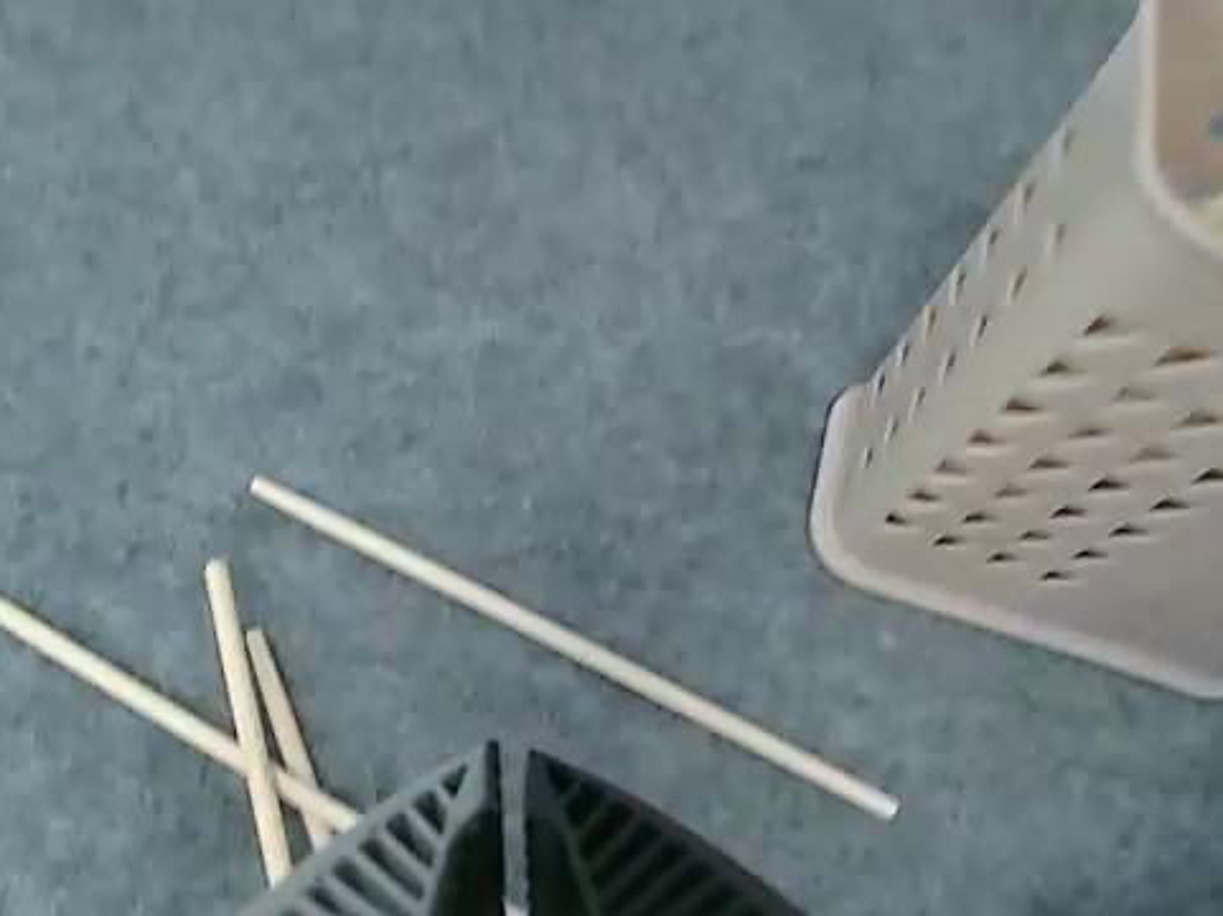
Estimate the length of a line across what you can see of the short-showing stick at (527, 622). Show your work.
True size ≈ 19.6 cm
Opposite edges: (252, 483), (896, 810)
Apparent size = √((896 - 252)² + (810 - 483)²) = 722 px
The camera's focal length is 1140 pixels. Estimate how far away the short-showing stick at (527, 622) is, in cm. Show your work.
Distance from the camera = focal length · true size / apparent size = 1140 · 19.6 / 722 = 30.9 cm
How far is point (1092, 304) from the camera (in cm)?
22.5
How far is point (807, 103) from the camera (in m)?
0.42
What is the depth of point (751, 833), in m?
0.31
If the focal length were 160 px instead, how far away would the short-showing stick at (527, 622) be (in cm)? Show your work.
Distance from the camera = focal length · true size / apparent size = 160 · 19.6 / 722 = 4.3 cm
